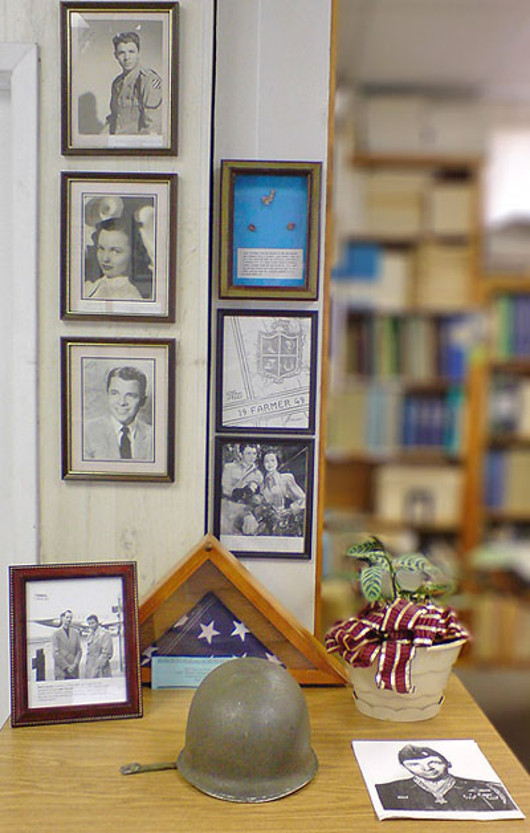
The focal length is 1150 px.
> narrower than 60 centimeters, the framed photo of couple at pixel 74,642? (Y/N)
Y
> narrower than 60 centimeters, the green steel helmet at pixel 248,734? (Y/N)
Y
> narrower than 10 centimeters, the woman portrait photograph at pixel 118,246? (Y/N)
N
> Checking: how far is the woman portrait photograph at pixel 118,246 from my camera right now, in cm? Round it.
263 centimeters
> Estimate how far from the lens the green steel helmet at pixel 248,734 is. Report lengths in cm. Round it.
220 centimeters
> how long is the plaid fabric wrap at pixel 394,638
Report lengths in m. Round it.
0.28 meters
